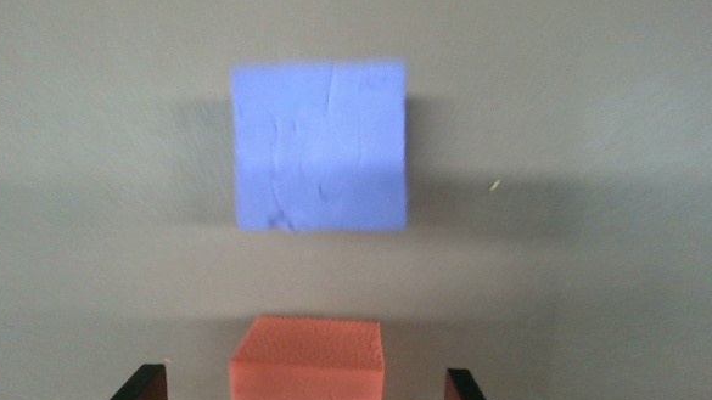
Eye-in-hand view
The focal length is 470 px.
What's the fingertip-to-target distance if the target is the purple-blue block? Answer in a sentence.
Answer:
The gap between the jaw tips and the purple-blue block is about 0.094 m.
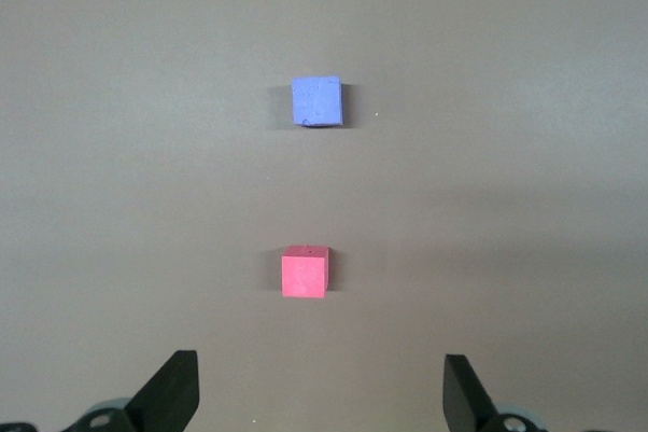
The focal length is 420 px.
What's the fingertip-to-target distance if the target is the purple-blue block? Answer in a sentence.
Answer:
The gap between the jaw tips and the purple-blue block is about 0.433 m.
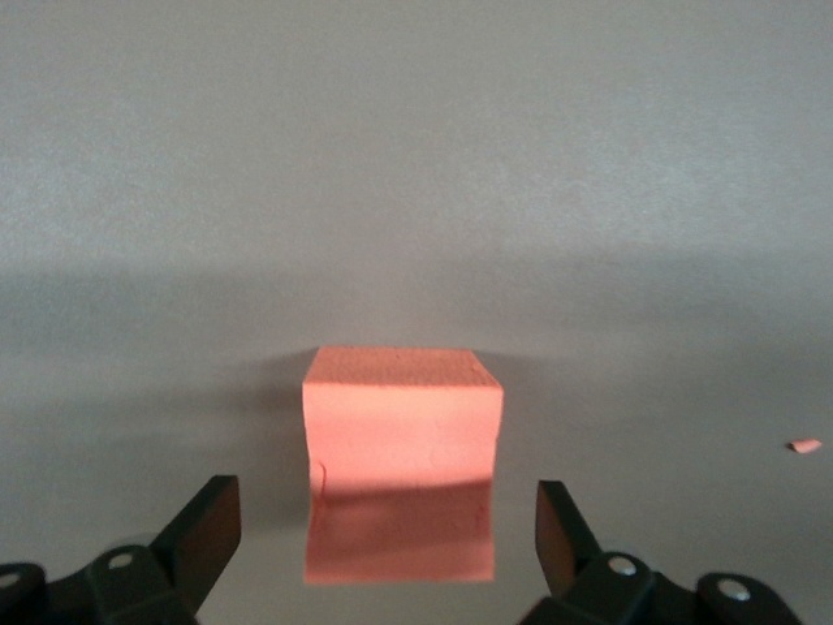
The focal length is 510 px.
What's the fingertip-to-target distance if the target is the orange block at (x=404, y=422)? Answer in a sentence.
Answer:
The gap between the jaw tips and the orange block is about 0.040 m.
